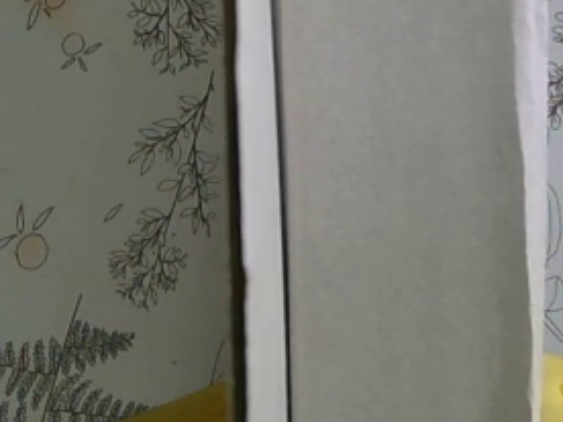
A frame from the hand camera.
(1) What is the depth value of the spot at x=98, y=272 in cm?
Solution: 21
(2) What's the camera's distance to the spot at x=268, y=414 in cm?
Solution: 7
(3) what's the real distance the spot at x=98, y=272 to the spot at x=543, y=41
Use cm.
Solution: 16
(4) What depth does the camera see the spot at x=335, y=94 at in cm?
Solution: 7
